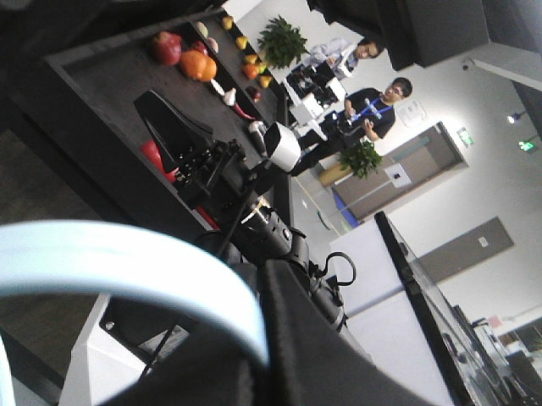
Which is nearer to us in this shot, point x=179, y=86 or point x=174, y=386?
Going with point x=174, y=386.
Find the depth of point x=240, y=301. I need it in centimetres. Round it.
Somewhere near 8 centimetres.
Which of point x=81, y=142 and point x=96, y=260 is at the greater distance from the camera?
Point x=81, y=142 is the more distant one.
